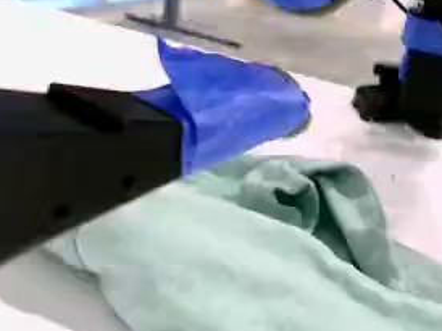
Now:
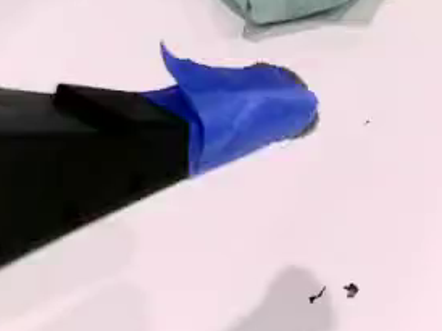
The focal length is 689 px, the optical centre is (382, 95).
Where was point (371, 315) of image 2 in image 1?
out of view
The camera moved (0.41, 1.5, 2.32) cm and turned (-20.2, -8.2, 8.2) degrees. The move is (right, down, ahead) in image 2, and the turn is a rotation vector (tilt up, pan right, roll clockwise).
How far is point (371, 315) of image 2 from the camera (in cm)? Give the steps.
Match in image 1: out of view, so can't triangulate
Depth by eye ≈ 14.6 cm
